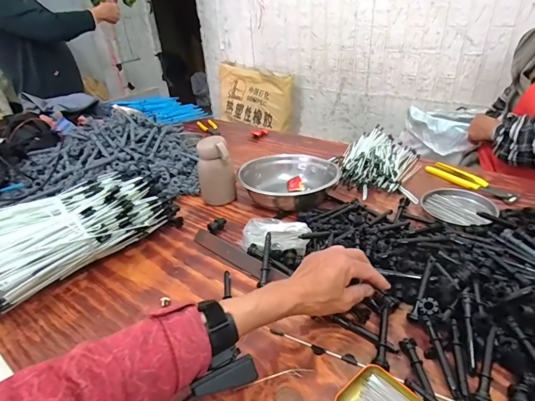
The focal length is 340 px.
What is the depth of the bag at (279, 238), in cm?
59.9
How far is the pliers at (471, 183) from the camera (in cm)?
76.4
